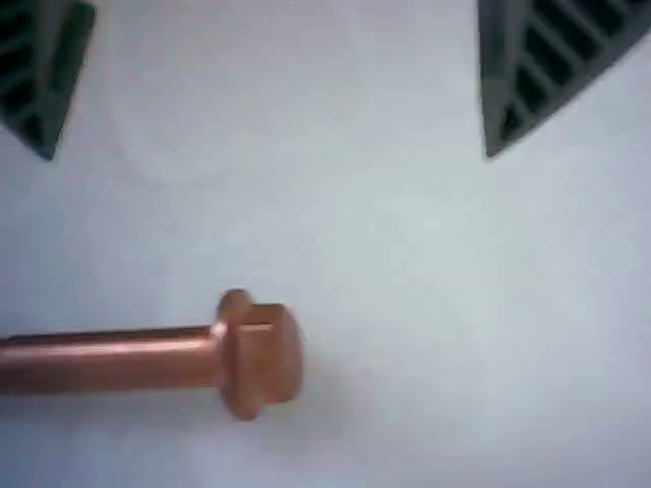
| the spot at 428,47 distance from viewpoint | 5.7 in |
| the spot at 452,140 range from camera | 6.4 in |
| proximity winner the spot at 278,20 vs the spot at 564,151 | the spot at 278,20 |
